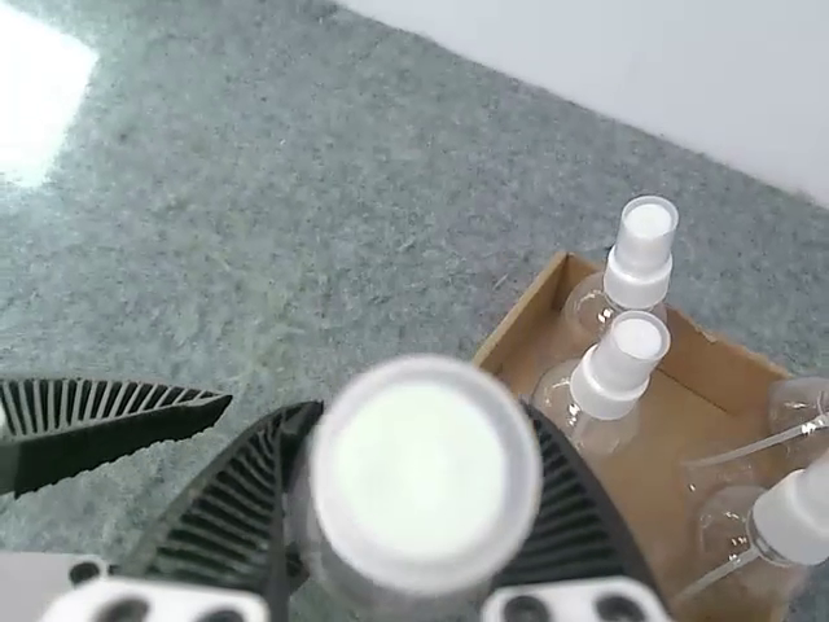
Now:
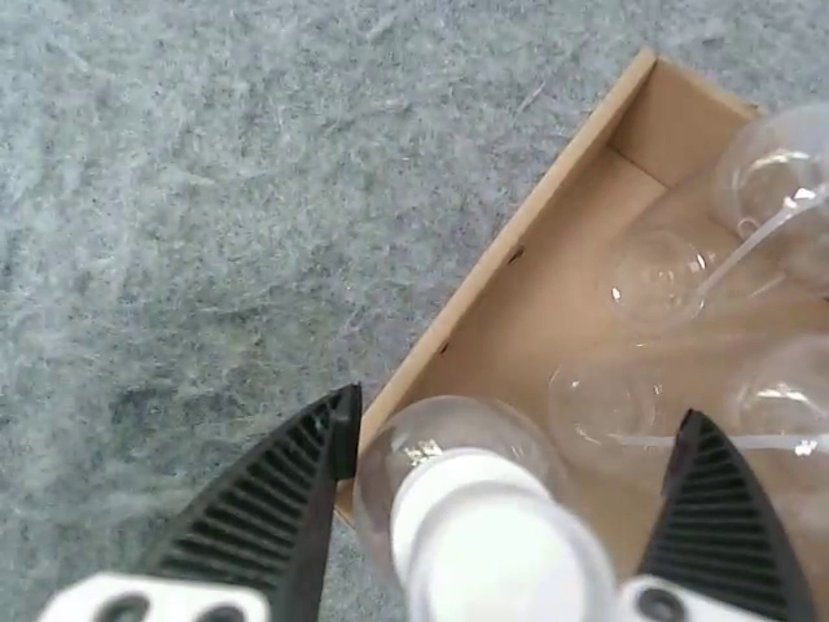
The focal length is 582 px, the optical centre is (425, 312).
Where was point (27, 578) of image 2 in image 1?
hidden
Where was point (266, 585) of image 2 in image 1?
on the gripper
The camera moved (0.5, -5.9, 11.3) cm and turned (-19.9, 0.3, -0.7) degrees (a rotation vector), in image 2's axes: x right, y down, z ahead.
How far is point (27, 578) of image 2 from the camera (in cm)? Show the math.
In image 1: hidden, so can't triangulate
Depth ≈ 19.3 cm
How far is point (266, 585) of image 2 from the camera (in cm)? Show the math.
In image 1: it moves with the camera, so can't triangulate
Depth ≈ 8.2 cm
